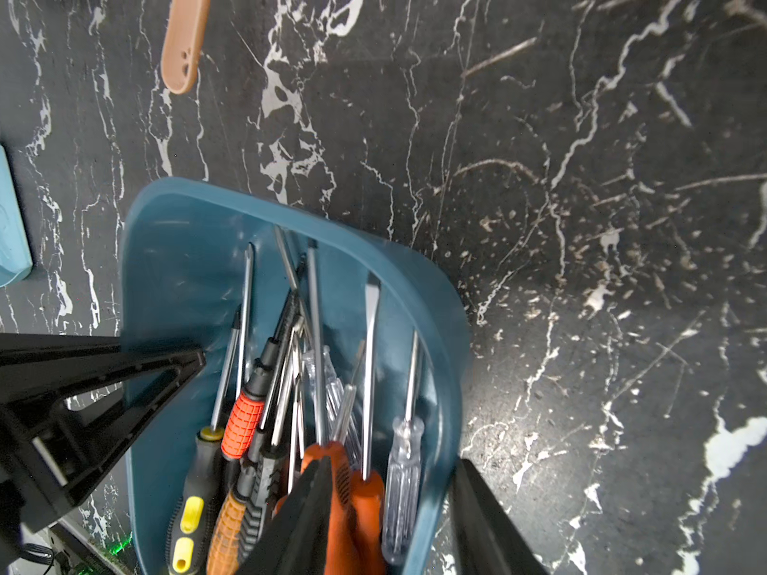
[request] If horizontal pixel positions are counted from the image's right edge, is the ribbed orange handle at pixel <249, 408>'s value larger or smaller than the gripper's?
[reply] Larger
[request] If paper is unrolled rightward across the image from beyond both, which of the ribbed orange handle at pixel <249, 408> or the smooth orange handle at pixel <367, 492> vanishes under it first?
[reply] The ribbed orange handle
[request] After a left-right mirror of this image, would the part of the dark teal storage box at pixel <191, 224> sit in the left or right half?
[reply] Right
